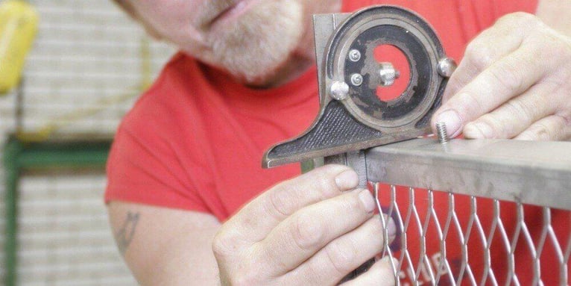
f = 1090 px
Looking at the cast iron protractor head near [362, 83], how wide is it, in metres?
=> Approx. 0.140m
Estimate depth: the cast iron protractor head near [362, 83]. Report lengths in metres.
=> Approx. 0.723m
